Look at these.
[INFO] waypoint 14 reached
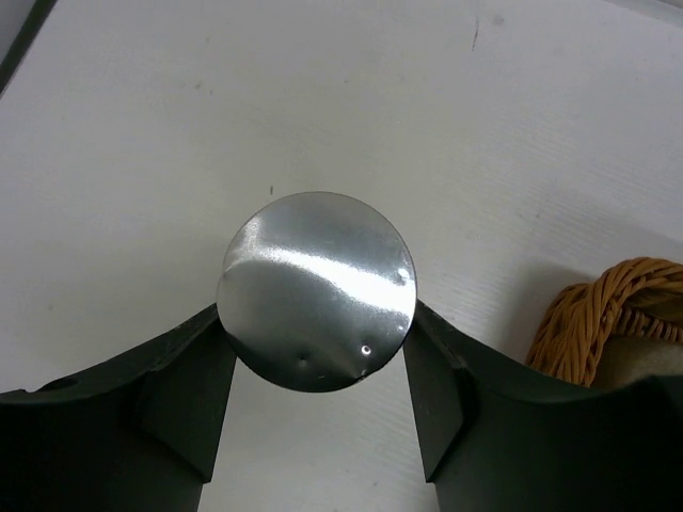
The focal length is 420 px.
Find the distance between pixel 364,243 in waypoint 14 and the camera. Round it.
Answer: 12 centimetres
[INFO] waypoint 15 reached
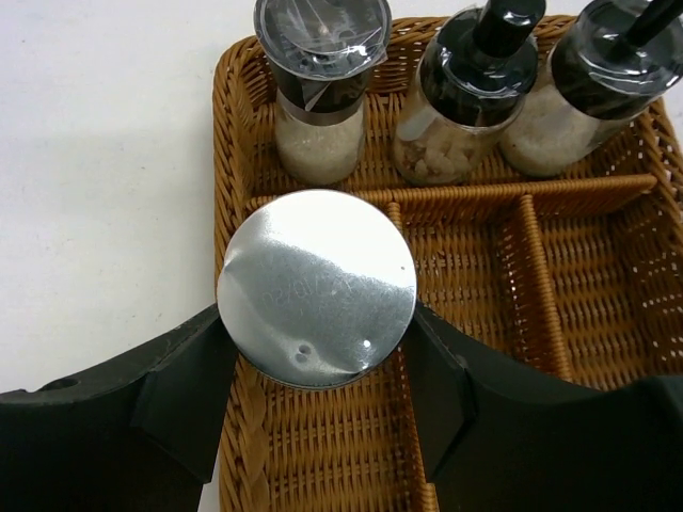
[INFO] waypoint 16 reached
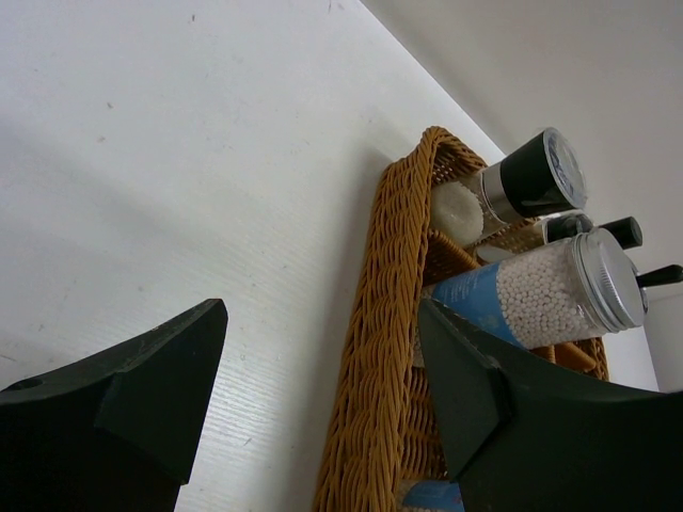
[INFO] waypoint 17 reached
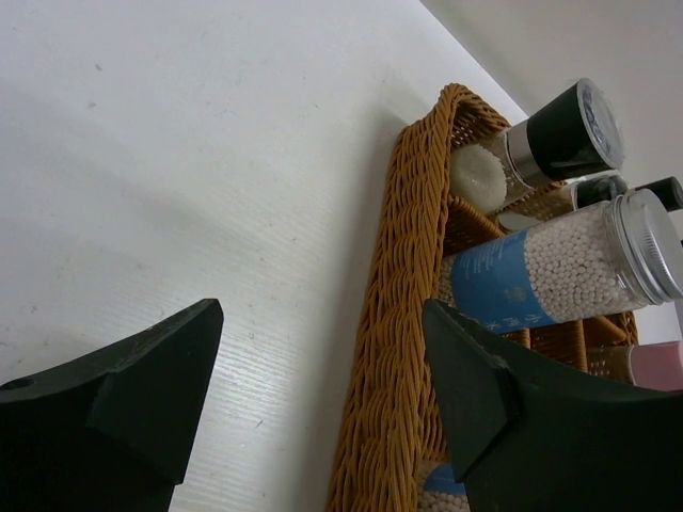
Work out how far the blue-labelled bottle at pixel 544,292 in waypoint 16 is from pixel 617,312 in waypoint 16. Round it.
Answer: 3 centimetres
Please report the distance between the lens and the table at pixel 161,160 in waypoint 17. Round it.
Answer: 22 centimetres
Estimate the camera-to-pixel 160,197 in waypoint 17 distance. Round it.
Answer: 22 centimetres
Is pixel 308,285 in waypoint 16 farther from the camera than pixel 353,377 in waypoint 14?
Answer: yes
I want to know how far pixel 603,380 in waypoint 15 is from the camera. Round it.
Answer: 28 centimetres
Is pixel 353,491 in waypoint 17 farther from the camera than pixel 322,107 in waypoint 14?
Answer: no
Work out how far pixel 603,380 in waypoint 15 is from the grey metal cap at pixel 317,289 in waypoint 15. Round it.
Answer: 26 centimetres
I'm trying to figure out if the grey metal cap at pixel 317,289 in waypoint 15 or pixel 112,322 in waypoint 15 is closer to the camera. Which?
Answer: the grey metal cap at pixel 317,289 in waypoint 15
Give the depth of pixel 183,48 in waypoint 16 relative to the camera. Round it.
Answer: 29 centimetres
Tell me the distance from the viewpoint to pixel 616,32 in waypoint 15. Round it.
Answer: 21 centimetres
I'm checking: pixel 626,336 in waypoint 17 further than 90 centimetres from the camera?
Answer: no
